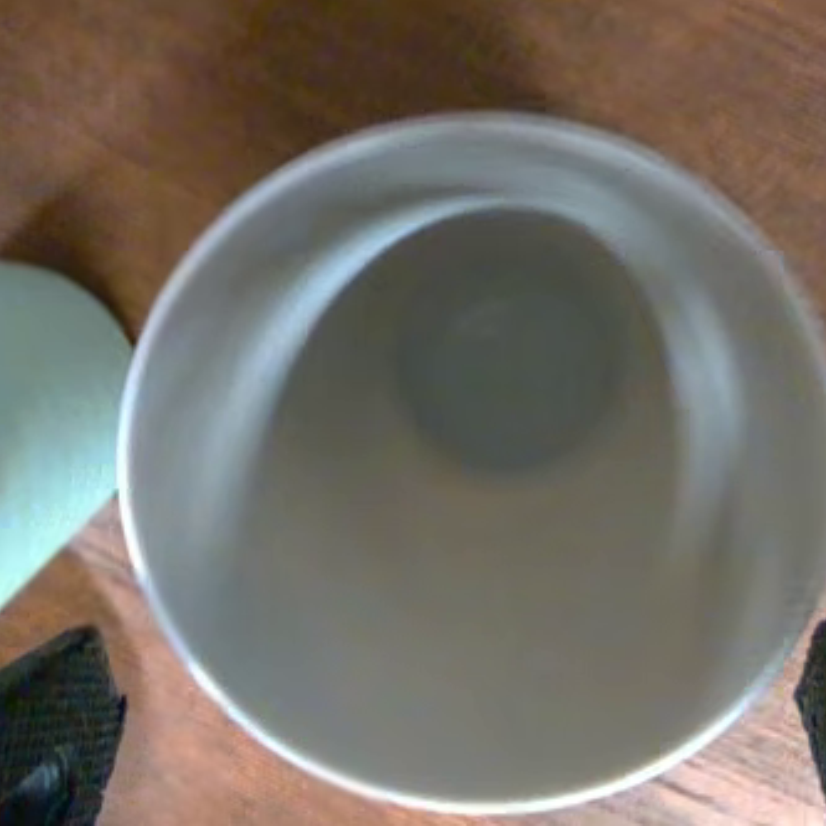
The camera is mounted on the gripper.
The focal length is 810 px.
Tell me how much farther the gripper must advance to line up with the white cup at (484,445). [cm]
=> About 7.1 cm
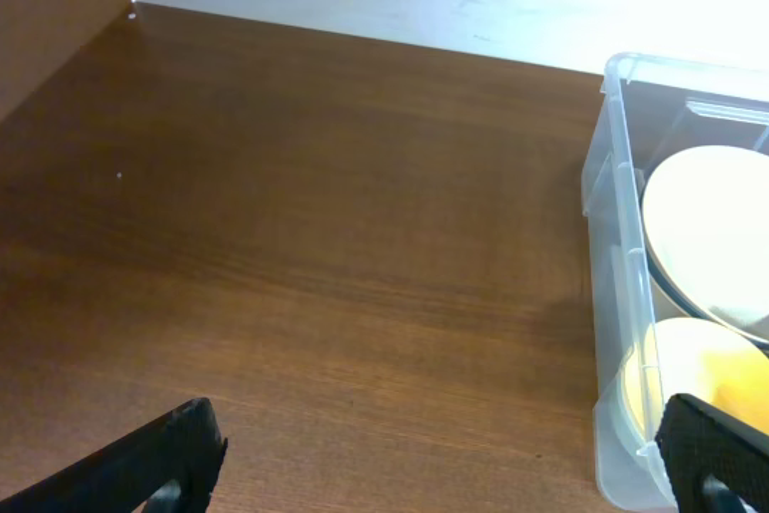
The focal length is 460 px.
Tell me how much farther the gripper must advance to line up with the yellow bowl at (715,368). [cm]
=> About 20.3 cm
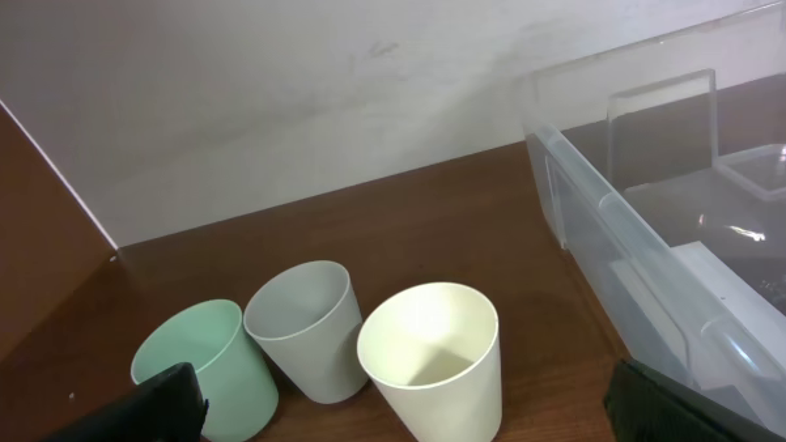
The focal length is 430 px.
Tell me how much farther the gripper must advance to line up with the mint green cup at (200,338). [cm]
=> About 18.6 cm
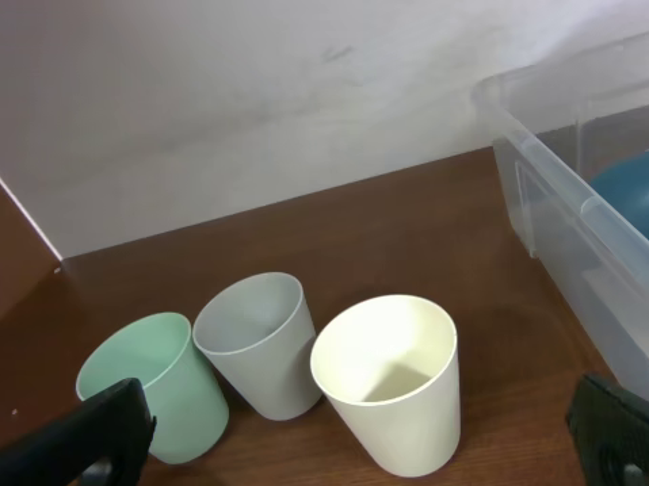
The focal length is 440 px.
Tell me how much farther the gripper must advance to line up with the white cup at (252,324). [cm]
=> About 19.7 cm
